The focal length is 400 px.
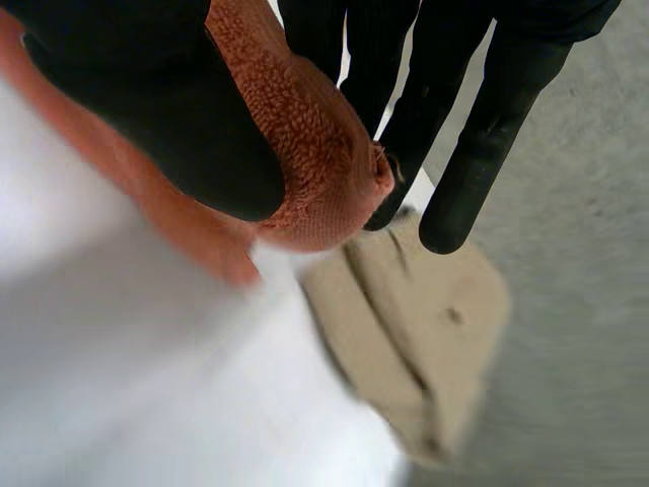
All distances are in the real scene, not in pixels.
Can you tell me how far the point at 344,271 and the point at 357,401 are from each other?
0.122 m

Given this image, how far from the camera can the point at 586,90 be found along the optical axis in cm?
56.6

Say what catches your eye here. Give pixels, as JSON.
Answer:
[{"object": "towel", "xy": [314, 152]}]

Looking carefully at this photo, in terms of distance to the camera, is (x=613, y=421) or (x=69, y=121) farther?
(x=613, y=421)

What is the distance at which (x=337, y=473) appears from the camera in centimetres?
32.7

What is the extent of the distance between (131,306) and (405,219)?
0.279 meters

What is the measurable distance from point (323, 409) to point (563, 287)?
1.816ft

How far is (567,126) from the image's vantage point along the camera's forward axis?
23.40 inches

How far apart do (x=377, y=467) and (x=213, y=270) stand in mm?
235

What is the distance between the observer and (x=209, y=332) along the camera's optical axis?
0.947 feet

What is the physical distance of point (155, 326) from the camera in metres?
0.262

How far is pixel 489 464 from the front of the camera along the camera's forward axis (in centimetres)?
94.3

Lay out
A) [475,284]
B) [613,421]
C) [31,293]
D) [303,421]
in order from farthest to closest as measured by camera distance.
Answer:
[613,421], [475,284], [303,421], [31,293]

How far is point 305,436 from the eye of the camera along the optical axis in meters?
0.316

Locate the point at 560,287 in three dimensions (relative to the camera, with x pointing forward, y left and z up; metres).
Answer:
(0.697, -0.420, -0.083)

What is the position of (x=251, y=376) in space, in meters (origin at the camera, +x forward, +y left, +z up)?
(0.301, 0.052, -0.103)

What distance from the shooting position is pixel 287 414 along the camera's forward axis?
0.312 m

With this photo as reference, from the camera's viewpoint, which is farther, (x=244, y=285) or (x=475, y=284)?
(x=475, y=284)
